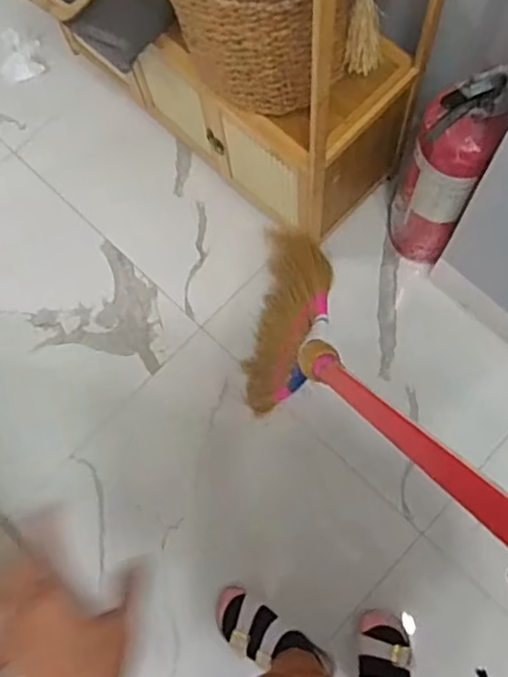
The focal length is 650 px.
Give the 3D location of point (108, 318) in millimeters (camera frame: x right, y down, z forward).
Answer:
(-300, -41, 1354)

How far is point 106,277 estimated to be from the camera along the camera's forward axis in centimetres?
137.9

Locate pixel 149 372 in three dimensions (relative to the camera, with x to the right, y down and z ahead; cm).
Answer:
(-21.3, 7.1, 133.0)

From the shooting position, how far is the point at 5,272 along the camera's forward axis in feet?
4.580

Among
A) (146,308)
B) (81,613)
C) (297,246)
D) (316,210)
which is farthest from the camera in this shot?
(146,308)

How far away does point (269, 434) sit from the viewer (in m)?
1.315

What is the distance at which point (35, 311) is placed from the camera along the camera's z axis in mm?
1369

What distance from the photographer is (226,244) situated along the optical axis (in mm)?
1383

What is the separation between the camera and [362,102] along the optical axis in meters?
1.089

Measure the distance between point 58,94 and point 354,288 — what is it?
801mm

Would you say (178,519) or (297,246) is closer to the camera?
(297,246)

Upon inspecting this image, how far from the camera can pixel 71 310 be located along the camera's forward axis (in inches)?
53.63

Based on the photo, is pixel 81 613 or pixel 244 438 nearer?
pixel 81 613

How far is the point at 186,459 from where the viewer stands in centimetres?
123.5

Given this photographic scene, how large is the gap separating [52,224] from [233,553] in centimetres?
79.2

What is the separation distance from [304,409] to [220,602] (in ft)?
1.372

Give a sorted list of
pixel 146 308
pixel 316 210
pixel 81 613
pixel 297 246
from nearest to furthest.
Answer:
pixel 81 613
pixel 297 246
pixel 316 210
pixel 146 308

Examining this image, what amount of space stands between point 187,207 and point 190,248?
0.311 feet

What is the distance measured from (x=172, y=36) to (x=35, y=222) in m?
0.520

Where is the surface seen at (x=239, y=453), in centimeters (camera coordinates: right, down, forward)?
(-2.8, 23.2, 128.4)

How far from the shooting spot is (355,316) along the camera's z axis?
1.362m

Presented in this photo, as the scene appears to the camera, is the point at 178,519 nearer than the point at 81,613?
No

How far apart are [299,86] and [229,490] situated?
2.449 feet
